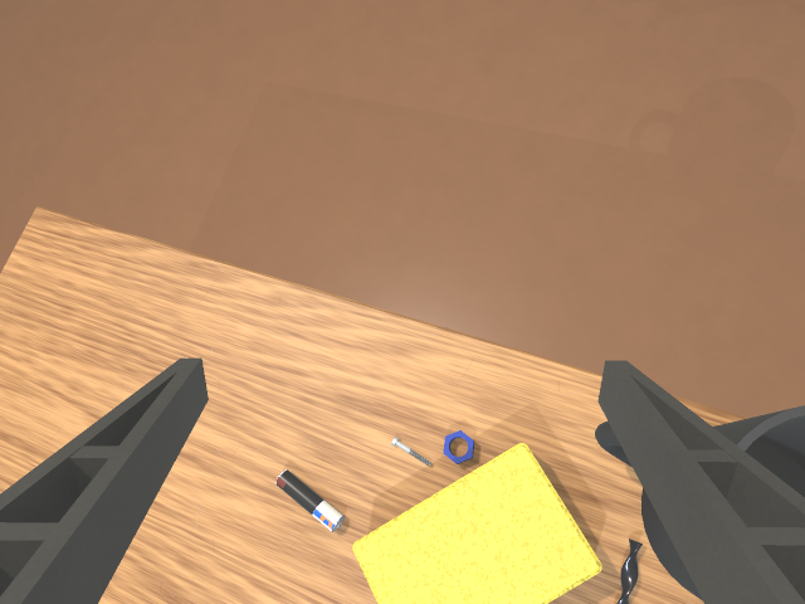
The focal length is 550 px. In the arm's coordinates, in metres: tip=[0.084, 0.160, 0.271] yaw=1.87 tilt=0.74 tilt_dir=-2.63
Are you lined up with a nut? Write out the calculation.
Nut: pixel (450, 454)
Going straight down, the gripper lands at: (476, 440)
Gap right in the image ≈ -0.014 m
Gap up in the image ≈ -0.008 m
Image right, in the arm's axes = (cos(yaw), sin(yaw)) = (cos(1.87), sin(1.87)) = (-0.295, 0.956)
Image up, in the arm's axes = (-sin(yaw), cos(yaw)) = (-0.956, -0.295)
Move = gap right × image right + gap up × image up = -0.014 × (-0.295, 0.956) + (-0.008) × (-0.956, -0.295) = (0.012, -0.011) m
Goal = tip + move = (0.084, 0.160) + (0.012, -0.011) = (0.096, 0.149) m
Length of the move = √(0.012² + (-0.011)²) = 0.016 m
Lined up (within 0.02 m)? 0.016 < 0.02, so yes
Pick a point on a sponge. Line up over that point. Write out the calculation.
Sponge: pixel (481, 541)
Going straight down, the gripper lands at: (476, 440)
Gap right in the image ≈ 0.002 m
Gap up in the image ≈ -0.049 m
Image right, in the arm's axes = (cos(yaw), sin(yaw)) = (cos(1.87), sin(1.87)) = (-0.295, 0.956)
Image up, in the arm's axes = (-sin(yaw), cos(yaw)) = (-0.956, -0.295)
Move = gap right × image right + gap up × image up = 0.002 × (-0.295, 0.956) + (-0.049) × (-0.956, -0.295) = (0.046, 0.016) m
Goal = tip + move = (0.084, 0.160) + (0.046, 0.016) = (0.130, 0.176) m
Length of the move = √(0.046² + 0.016²) = 0.049 m
Lined up before moving (within 0.02 m)? 0.049 ≥ 0.02, so no
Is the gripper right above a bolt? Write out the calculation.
Bolt: pixel (410, 451)
Going straight down, the gripper lands at: (476, 440)
Gap right in the image ≈ -0.038 m
Gap up in the image ≈ -0.005 m
Image right, in the arm's axes = (cos(yaw), sin(yaw)) = (cos(1.87), sin(1.87)) = (-0.295, 0.956)
Image up, in the arm's axes = (-sin(yaw), cos(yaw)) = (-0.956, -0.295)
Move = gap right × image right + gap up × image up = -0.038 × (-0.295, 0.956) + (-0.005) × (-0.956, -0.295) = (0.016, -0.035) m
Goal = tip + move = (0.084, 0.160) + (0.016, -0.035) = (0.100, 0.125) m
Length of the move = √(0.016² + (-0.035)²) = 0.038 m
Lined up (within 0.02 m)? 0.038 ≥ 0.02, so no
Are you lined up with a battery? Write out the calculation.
Battery: pixel (310, 500)
Going straight down, the gripper lands at: (476, 440)
Gap right in the image ≈ -0.095 m
Gap up in the image ≈ -0.033 m
Image right, in the arm's axes = (cos(yaw), sin(yaw)) = (cos(1.87), sin(1.87)) = (-0.295, 0.956)
Image up, in the arm's axes = (-sin(yaw), cos(yaw)) = (-0.956, -0.295)
Move = gap right × image right + gap up × image up = -0.095 × (-0.295, 0.956) + (-0.033) × (-0.956, -0.295) = (0.060, -0.081) m
Goal = tip + move = (0.084, 0.160) + (0.060, -0.081) = (0.144, 0.079) m
Length of the move = √(0.060² + (-0.081)²) = 0.101 m
Lined up (within 0.02 m)? 0.101 ≥ 0.02, so no
